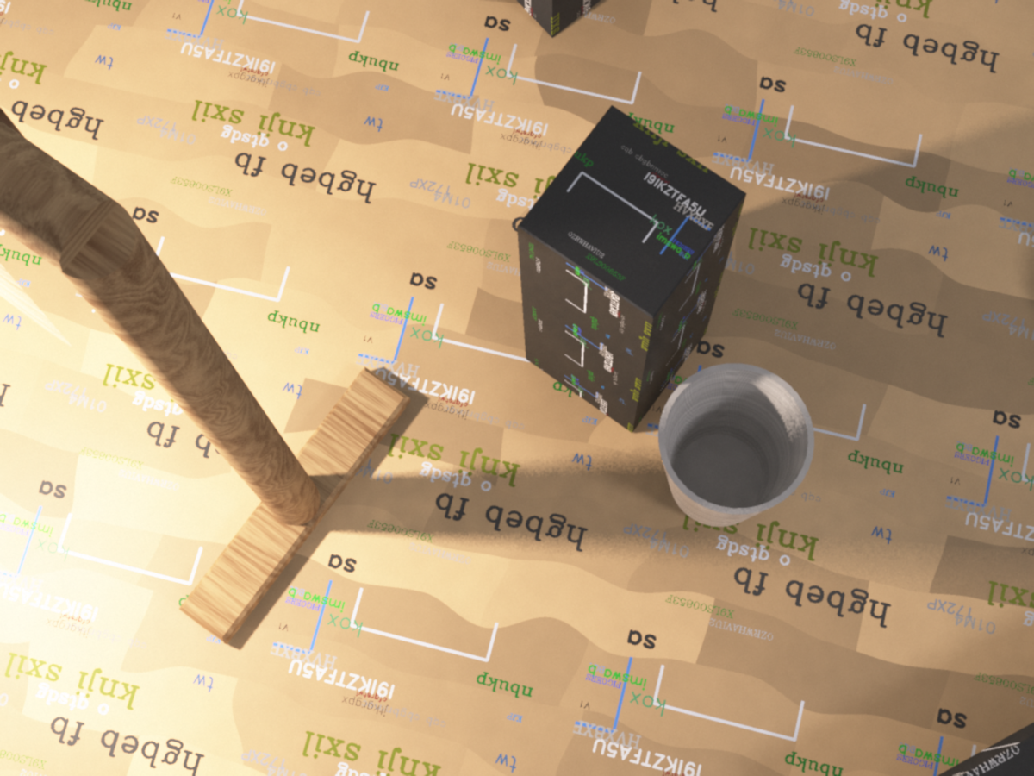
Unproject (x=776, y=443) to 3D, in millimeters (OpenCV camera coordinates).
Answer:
(132, 28, 824)

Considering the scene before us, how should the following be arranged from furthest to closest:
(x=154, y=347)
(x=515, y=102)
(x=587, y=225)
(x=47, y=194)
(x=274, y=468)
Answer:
(x=515, y=102) → (x=274, y=468) → (x=587, y=225) → (x=154, y=347) → (x=47, y=194)

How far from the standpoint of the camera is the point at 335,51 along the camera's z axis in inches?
36.77

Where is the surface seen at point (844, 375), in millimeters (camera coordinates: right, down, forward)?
(176, -7, 875)

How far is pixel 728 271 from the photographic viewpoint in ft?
2.928

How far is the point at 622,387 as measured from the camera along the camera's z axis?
80.2 cm

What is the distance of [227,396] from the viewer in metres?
0.623

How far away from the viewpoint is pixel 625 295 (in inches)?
26.77

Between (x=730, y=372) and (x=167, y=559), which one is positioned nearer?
(x=730, y=372)

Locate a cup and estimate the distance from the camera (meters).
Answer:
(734, 443), 0.862 meters

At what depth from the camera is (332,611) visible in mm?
848

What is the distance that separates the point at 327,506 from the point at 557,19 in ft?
0.993

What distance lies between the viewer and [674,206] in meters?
0.690

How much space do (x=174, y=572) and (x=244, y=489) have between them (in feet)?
0.185

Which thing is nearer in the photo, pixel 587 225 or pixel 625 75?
pixel 587 225

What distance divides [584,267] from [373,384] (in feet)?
0.713

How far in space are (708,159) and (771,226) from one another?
0.171ft

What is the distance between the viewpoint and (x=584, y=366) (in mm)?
814
